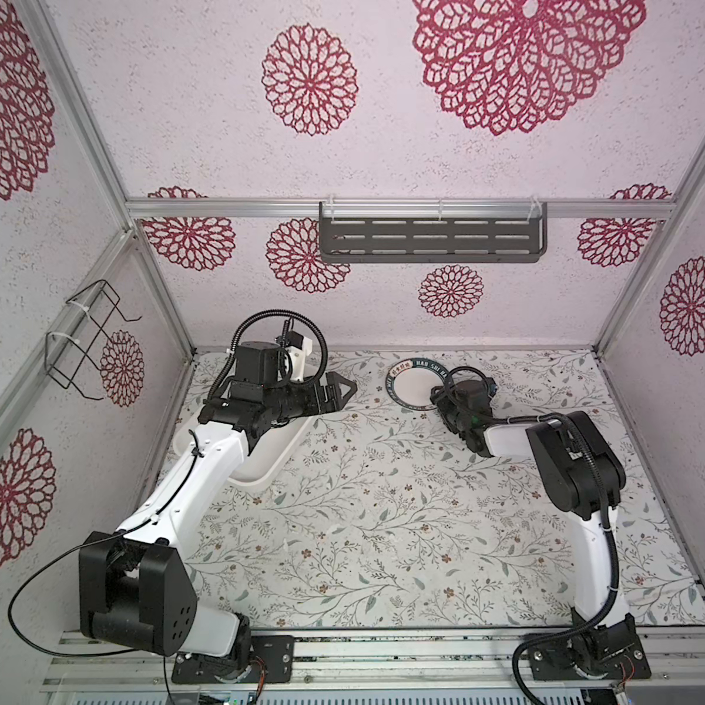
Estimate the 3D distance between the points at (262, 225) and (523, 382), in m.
0.763
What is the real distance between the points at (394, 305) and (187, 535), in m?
0.851
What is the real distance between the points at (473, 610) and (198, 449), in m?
0.591
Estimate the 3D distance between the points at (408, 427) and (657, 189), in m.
0.760
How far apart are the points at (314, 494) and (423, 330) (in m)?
0.566
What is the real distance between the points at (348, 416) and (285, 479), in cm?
22.1
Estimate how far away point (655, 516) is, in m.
0.932
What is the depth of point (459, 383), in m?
0.907
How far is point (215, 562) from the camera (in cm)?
86.7
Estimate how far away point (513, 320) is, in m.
1.224
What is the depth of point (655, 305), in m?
1.069
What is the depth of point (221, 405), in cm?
60.0
